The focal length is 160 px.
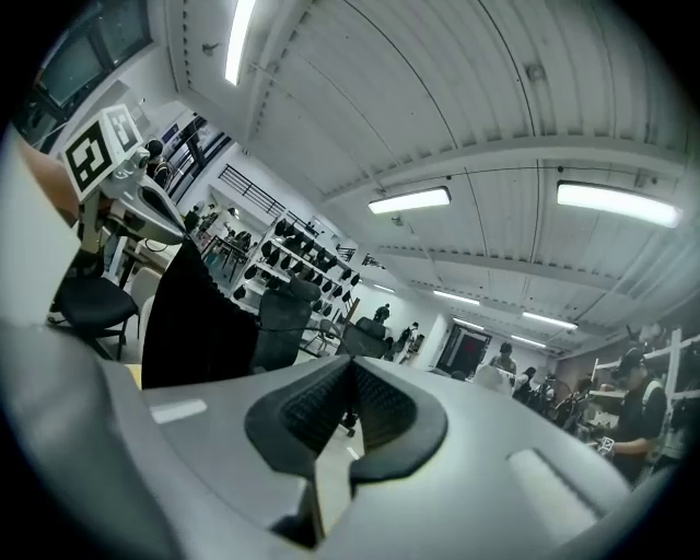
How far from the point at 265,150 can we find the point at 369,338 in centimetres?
354.2

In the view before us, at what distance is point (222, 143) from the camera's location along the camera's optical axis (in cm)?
455.5

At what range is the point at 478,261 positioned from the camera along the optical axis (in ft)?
7.891

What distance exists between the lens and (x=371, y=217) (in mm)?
3235

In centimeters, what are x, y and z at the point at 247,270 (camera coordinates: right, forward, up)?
(-156.7, 220.3, 5.8)

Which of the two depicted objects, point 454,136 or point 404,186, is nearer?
point 454,136

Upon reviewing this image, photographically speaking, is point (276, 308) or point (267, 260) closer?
point (276, 308)

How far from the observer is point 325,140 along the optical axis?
1916 mm

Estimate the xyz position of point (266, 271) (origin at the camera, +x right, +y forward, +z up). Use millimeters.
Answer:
(-1410, 2488, 46)

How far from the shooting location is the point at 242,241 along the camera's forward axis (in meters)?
3.078

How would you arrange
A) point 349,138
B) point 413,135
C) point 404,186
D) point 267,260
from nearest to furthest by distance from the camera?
point 413,135
point 349,138
point 404,186
point 267,260

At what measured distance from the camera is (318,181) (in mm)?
2961

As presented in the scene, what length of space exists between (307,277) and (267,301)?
75.53 inches

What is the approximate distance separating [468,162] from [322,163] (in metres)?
2.202

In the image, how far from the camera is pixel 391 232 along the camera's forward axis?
3408mm

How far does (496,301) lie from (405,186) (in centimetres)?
365.2

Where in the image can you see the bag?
(190, 317)

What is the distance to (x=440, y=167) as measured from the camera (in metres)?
1.341
